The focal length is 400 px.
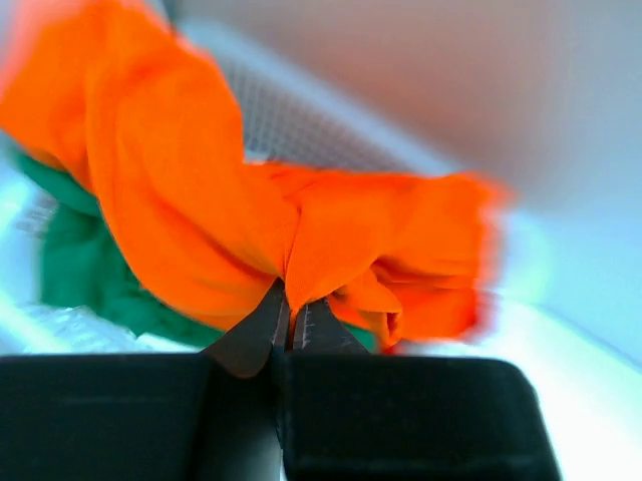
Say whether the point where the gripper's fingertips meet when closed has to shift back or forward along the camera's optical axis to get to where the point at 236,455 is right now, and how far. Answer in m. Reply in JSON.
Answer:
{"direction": "back", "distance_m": 0.095}

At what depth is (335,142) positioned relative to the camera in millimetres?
322

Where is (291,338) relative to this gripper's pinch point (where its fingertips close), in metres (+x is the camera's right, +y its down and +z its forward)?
(0.000, 0.005, -0.058)

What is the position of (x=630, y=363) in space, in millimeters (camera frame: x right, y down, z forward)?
(309, 116, 380)

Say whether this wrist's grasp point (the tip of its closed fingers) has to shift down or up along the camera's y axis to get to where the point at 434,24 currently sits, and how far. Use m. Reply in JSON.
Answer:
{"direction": "up", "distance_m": 0.151}

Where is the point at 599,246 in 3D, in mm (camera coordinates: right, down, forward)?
(225, 1, 306)

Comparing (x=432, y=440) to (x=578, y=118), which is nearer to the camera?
(x=432, y=440)

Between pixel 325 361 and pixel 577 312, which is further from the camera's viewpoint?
pixel 577 312

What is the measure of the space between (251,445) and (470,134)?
28.4 centimetres

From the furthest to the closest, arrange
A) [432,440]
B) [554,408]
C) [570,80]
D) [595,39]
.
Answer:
[554,408] > [570,80] > [595,39] > [432,440]

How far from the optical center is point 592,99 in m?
0.22

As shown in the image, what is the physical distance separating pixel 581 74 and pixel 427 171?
0.12 metres

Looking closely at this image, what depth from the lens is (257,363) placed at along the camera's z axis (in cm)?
7.2

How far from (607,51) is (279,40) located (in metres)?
0.22

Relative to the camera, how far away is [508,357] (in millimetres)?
366

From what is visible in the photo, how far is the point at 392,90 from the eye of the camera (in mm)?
295

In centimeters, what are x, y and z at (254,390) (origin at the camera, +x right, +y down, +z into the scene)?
(-0.8, 1.9, 5.0)

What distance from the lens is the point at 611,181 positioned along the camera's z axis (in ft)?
0.85

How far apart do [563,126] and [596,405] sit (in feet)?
0.91

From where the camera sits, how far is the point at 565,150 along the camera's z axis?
0.26 meters

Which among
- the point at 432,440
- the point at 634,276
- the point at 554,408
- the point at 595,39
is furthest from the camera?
the point at 554,408

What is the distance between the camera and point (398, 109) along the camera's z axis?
0.30 m

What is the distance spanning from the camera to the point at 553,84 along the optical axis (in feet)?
0.75

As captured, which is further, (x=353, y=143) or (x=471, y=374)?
(x=353, y=143)

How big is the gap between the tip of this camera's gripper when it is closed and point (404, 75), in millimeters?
202

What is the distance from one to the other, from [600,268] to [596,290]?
0.106 feet

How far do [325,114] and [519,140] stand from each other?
14.5cm
